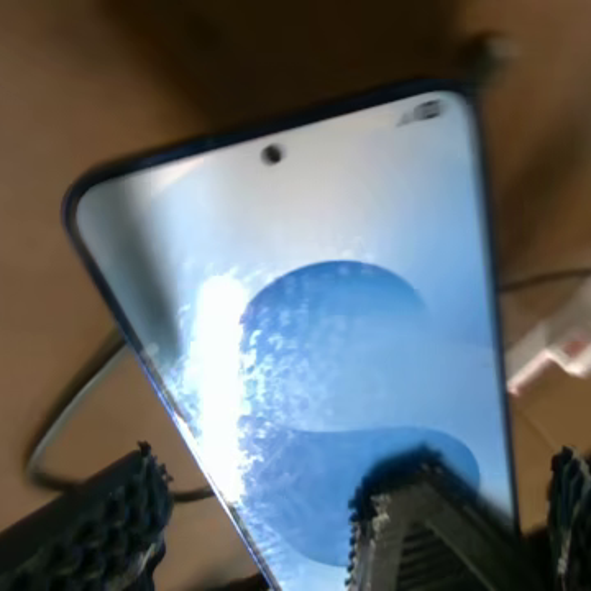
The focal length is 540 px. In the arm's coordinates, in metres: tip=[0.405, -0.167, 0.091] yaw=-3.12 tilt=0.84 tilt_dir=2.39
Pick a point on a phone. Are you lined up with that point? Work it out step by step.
Phone: pixel (283, 238)
Where the gripper would land if it went straight down: (267, 361)
Error right in the image ≈ 0.013 m
Error up in the image ≈ 0.025 m
Image right, in the arm's axes = (cos(yaw), sin(yaw)) = (cos(-3.12), sin(-3.12)) = (-1.000, -0.022)
Image up, in the arm's axes = (-sin(yaw), cos(yaw)) = (0.022, -1.000)
Move = error right × image right + error up × image up = 0.013 × (-1.000, -0.022) + 0.025 × (0.022, -1.000) = (-0.012, -0.025) m
Goal = tip + move = (0.405, -0.167) + (-0.012, -0.025) = (0.393, -0.192) m
Length of the move = √((-0.012)² + (-0.025)²) = 0.028 m
Lined up (within 0.02 m)? 0.028 ≥ 0.02, so no
